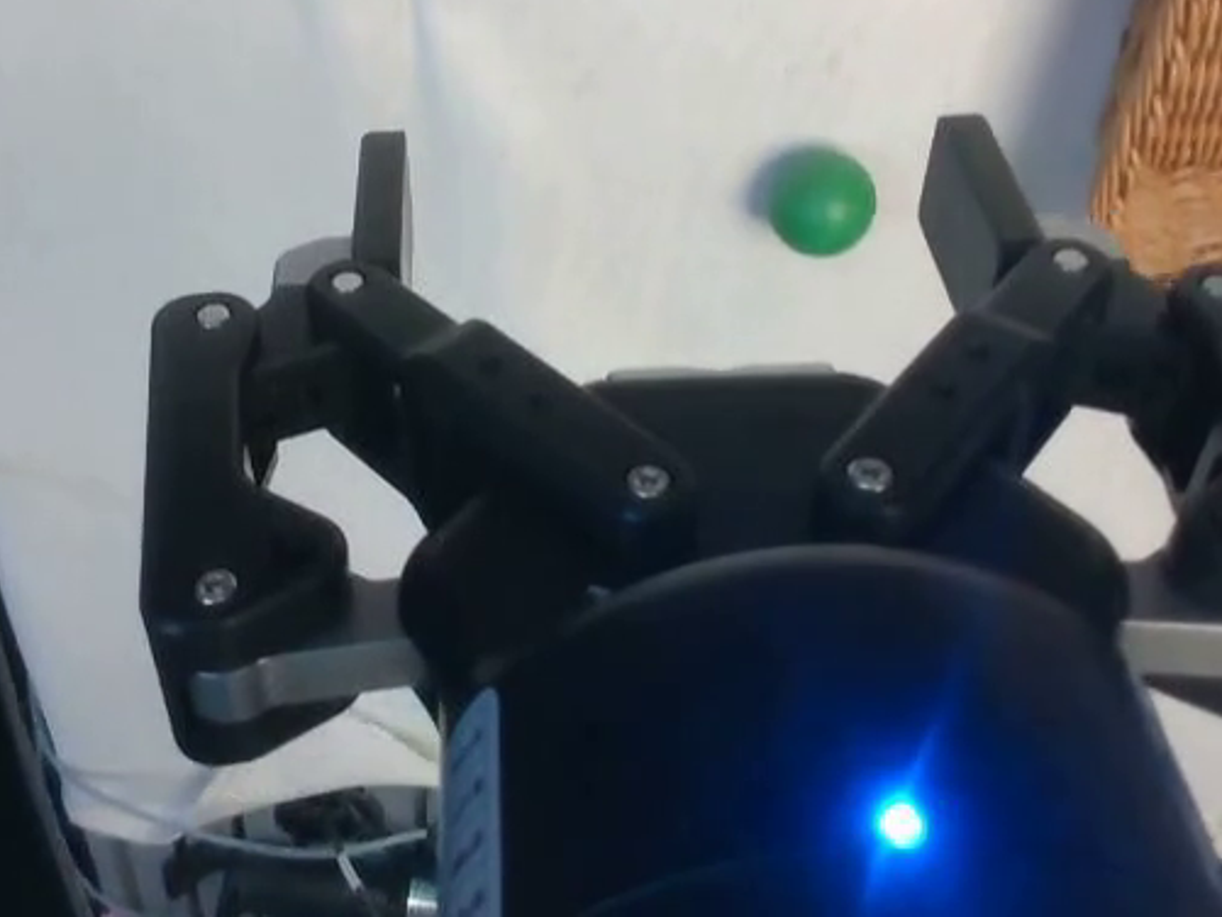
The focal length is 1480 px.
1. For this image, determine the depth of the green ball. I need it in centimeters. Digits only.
59.4
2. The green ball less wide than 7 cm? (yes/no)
yes
